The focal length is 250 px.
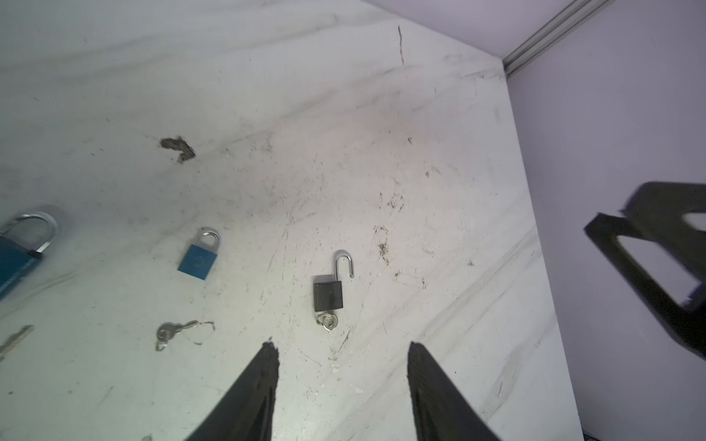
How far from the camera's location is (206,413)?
21.9 cm

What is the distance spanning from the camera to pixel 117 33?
0.251 metres

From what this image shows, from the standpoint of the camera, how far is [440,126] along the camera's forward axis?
16.49 inches

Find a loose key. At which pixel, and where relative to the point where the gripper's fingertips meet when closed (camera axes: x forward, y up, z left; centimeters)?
(170, 332), offset (12.5, -4.4, 15.5)

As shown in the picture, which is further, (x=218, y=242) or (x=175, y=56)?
(x=175, y=56)

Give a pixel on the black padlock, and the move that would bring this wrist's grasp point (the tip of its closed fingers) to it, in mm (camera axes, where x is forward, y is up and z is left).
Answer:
(327, 296), offset (177, -30, 20)

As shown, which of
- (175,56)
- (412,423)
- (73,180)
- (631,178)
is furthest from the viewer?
(631,178)

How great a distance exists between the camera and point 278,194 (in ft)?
0.932

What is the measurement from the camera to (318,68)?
34.2 cm

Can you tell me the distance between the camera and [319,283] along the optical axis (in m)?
0.271

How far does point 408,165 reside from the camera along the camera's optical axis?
0.373 meters

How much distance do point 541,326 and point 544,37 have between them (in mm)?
530

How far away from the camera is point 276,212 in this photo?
0.279 meters

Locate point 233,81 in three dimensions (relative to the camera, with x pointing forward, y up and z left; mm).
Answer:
(290, 148, 132)

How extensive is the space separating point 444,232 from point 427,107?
0.649ft

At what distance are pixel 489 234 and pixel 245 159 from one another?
15.30 inches

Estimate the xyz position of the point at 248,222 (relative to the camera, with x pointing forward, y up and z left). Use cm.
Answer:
(26.5, -0.5, 10.5)

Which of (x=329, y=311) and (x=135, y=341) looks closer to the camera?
(x=135, y=341)

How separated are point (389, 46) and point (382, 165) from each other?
202 millimetres
